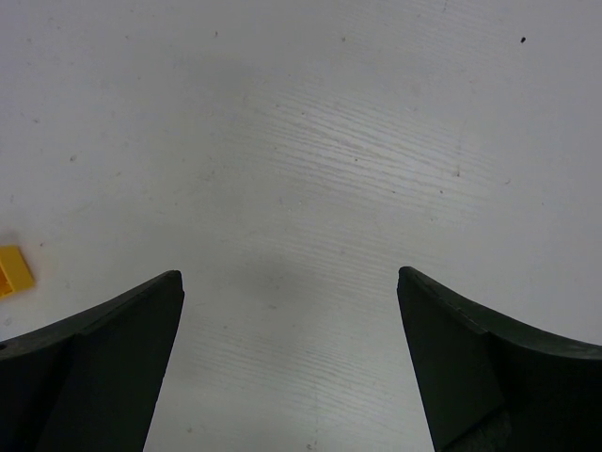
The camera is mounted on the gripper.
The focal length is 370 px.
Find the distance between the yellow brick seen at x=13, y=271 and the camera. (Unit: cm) 24.2 centimetres
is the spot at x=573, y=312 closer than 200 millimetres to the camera No
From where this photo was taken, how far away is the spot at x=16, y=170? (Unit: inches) 9.9 inches
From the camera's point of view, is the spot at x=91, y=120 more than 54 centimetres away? No
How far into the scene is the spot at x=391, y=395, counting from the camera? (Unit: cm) 27.3 centimetres
